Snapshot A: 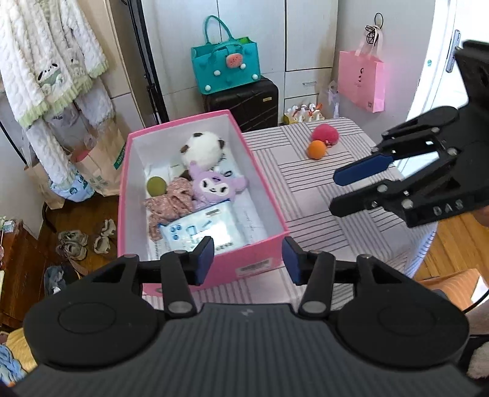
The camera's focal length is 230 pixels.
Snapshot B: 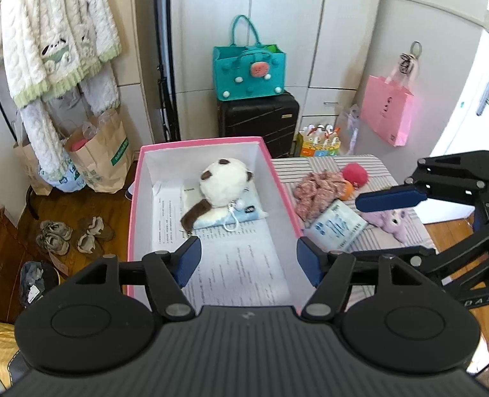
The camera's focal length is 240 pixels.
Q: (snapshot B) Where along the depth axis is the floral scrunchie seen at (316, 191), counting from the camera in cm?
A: I'd say 42.7 cm.
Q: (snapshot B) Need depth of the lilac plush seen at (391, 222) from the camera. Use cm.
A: Estimated at 40.4 cm.
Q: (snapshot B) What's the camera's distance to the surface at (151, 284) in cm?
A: 7.4 cm.
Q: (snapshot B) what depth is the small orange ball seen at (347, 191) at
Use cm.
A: I'd estimate 44.5 cm.
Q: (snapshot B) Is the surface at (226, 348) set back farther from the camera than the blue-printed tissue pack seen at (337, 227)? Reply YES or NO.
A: NO.
